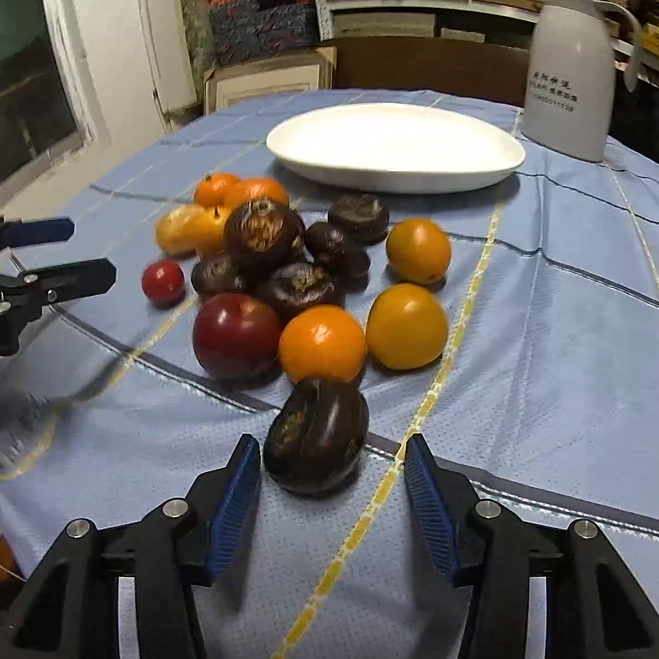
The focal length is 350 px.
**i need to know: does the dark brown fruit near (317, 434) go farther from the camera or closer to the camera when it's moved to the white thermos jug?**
farther

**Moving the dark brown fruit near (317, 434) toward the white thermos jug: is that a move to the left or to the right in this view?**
right

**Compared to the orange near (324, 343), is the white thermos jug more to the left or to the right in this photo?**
right

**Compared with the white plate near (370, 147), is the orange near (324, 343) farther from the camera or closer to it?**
closer

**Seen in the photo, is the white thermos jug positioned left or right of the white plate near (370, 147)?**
right

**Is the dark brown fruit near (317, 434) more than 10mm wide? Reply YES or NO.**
YES

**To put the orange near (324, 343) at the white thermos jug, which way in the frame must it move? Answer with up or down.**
up

